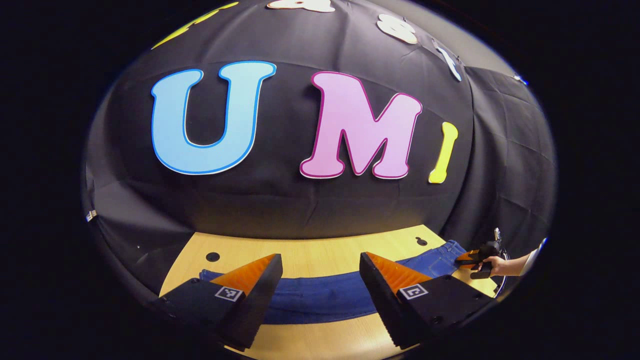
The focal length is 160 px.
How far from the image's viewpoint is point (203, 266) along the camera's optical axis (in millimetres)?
367

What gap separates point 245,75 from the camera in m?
0.256

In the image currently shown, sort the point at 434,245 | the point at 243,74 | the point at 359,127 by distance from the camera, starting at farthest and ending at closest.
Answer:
1. the point at 434,245
2. the point at 359,127
3. the point at 243,74

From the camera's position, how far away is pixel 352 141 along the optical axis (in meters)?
0.393

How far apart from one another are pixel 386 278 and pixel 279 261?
100mm

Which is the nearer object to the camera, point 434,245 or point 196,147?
point 196,147

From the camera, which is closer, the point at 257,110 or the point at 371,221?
the point at 257,110

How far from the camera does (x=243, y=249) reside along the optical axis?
51.0 cm

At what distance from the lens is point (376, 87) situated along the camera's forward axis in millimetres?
346

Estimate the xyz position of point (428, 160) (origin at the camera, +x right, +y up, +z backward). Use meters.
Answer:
(0.420, 0.101, -0.507)

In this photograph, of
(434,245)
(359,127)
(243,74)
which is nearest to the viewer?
(243,74)

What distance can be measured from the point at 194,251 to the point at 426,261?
0.915 m

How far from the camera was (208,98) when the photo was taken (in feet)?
0.829

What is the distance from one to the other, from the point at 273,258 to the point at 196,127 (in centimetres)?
36.5

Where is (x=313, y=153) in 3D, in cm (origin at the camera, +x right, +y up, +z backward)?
(-1.4, 8.4, -38.7)

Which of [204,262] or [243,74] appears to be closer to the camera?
[243,74]

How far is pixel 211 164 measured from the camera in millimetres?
328

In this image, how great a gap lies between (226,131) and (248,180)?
0.155 meters

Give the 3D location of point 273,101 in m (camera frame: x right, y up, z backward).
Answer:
(-0.103, 0.209, -0.307)

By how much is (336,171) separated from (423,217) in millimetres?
626

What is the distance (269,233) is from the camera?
1.762ft

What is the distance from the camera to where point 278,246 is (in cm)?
56.5

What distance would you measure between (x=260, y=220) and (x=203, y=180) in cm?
23.4
